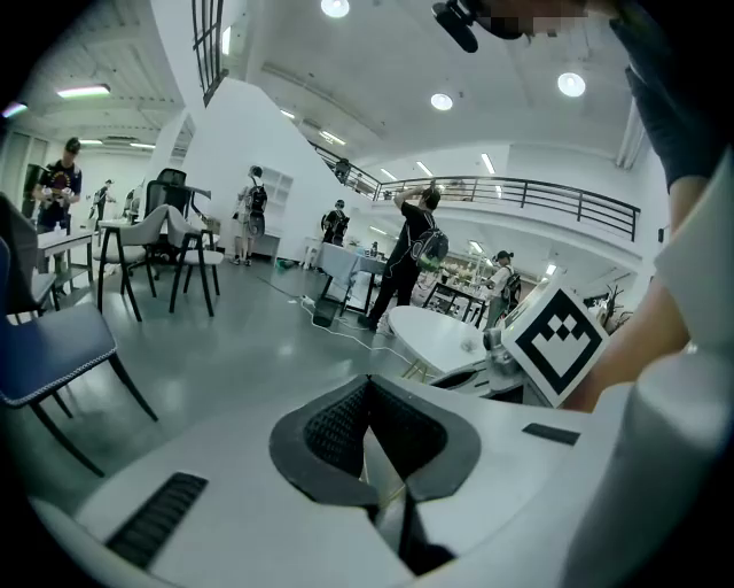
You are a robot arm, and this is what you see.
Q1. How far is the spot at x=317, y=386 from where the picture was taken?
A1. Roughly 996 mm.

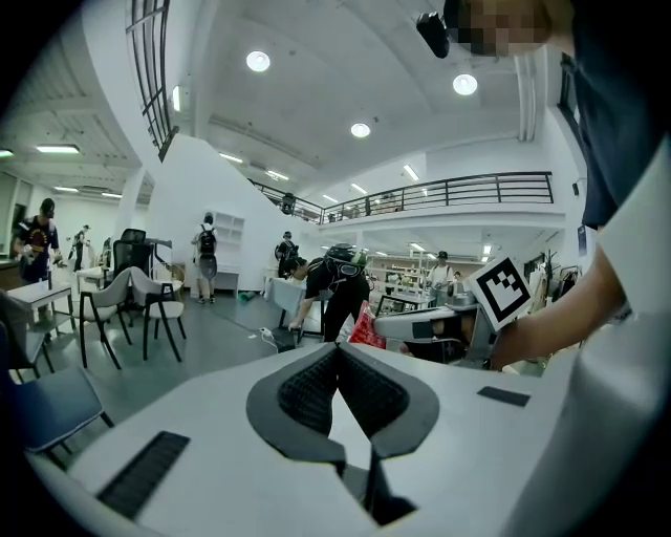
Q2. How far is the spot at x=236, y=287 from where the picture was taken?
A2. Roughly 3582 mm.

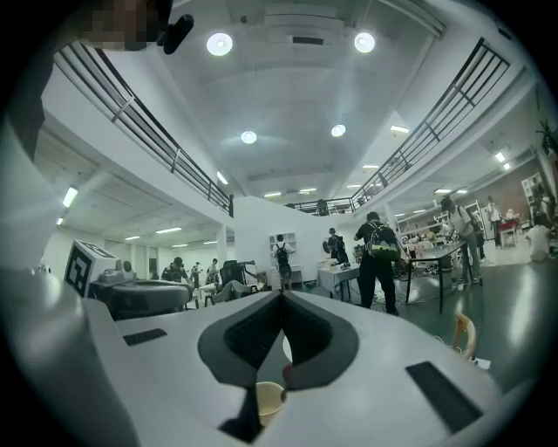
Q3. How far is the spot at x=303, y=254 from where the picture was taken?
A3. Roughly 5012 mm.

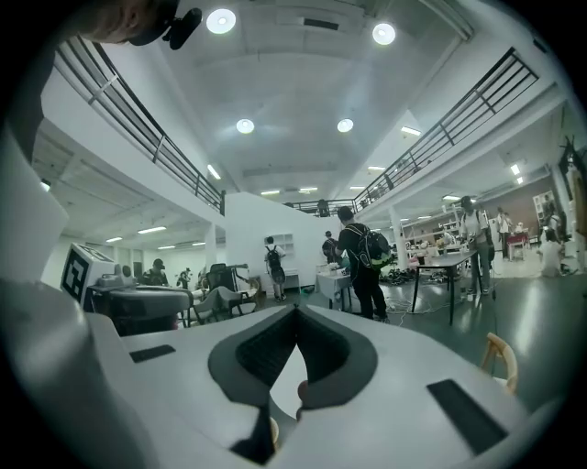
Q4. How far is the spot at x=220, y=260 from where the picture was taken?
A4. Roughly 5906 mm.

